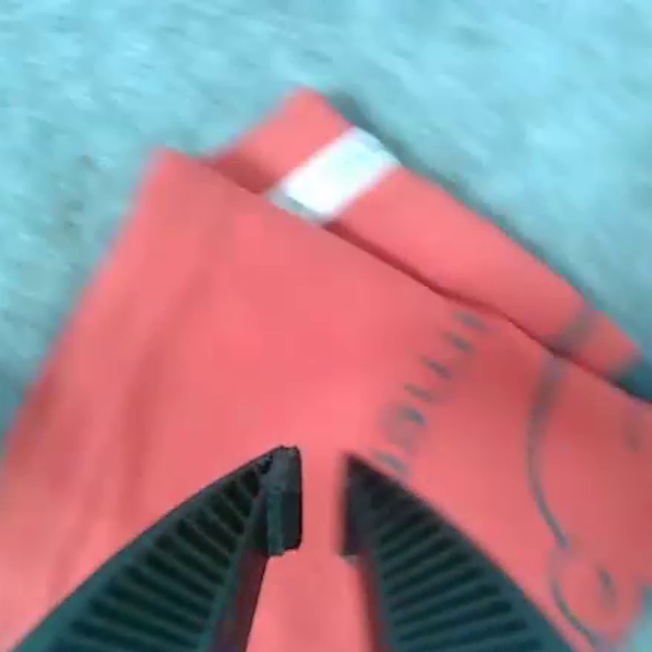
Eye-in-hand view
(1) Please, the length of the white tag @ [348, 167], in mm?
Solution: ~30mm.
(2) the white tag @ [348, 167], width
Answer in mm.
Solution: ~16mm.
(3) What is the distance between the camera and the white tag @ [348, 167], in mm?
Solution: ~181mm.
